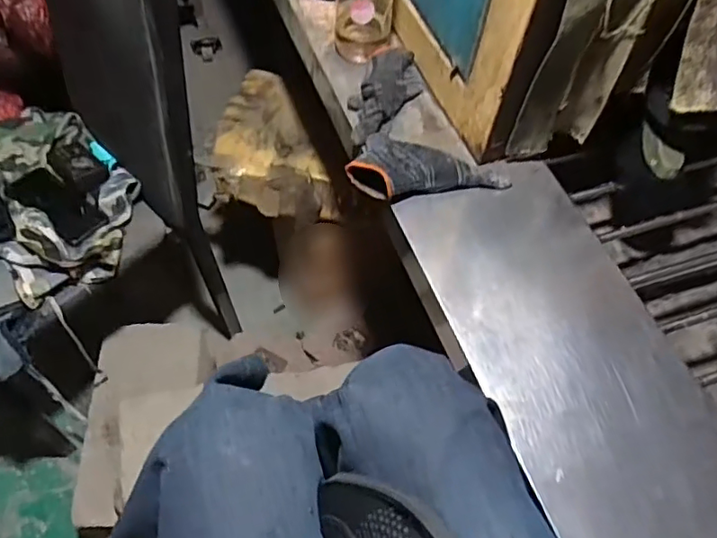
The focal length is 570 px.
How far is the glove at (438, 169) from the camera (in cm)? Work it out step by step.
Opposite edges: (361, 145), (508, 188)
True size ≈ 18.2 cm
Apparent size = √((508 - 361)² + (188 - 145)²) = 153 px
Depth = focal length · true size / apparent size = 570 · 18.2 / 153 = 67.8 cm
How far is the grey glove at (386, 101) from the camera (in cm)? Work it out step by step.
Opposite edges: (351, 136), (419, 73)
True size ≈ 11.9 cm
Apparent size = √((419 - 351)² + (136 - 73)²) = 93 px
Depth = focal length · true size / apparent size = 570 · 11.9 / 93 = 72.9 cm
